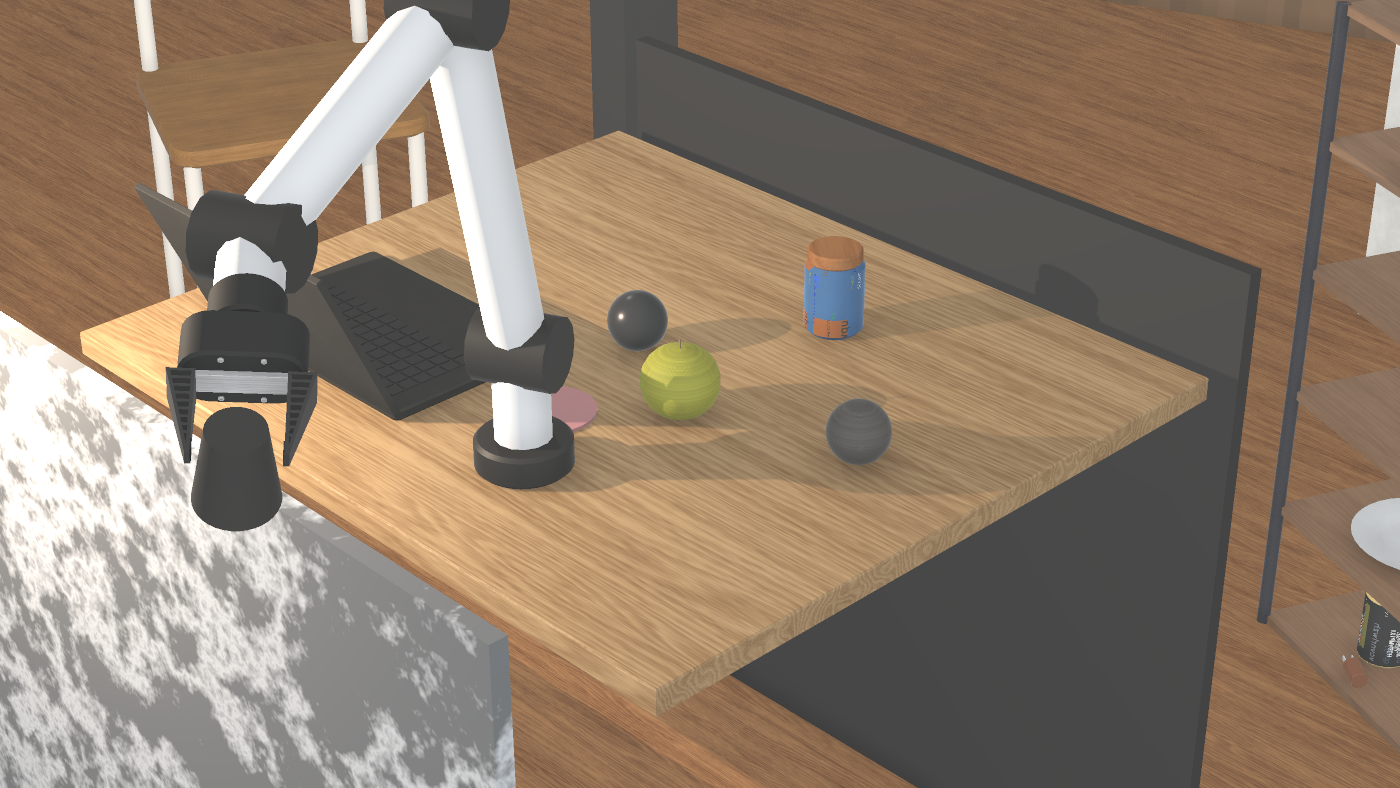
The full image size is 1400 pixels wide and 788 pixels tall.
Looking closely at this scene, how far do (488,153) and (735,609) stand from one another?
0.471 meters

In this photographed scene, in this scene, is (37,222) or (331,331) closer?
(331,331)

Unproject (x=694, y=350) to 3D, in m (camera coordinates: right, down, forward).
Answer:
(-0.006, -0.045, 2.527)

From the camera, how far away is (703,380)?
251.3 cm

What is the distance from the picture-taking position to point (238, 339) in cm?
196.6

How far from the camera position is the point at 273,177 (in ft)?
6.795

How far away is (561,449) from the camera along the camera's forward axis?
2436mm

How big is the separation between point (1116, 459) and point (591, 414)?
0.655 metres

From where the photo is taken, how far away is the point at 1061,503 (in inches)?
115.01

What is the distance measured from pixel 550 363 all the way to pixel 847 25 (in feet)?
11.681

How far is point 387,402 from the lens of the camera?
8.305ft

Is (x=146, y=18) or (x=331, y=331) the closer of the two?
(x=331, y=331)

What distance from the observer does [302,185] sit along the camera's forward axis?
206.9 centimetres

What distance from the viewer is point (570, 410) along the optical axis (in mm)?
2564

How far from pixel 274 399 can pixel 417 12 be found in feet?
1.179

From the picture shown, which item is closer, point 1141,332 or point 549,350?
point 549,350

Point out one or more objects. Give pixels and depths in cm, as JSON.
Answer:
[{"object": "ball", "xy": [858, 431], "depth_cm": 243.2}, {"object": "cup", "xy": [236, 472], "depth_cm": 188.1}]

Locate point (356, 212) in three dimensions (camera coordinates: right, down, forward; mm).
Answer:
(-686, -362, 4909)
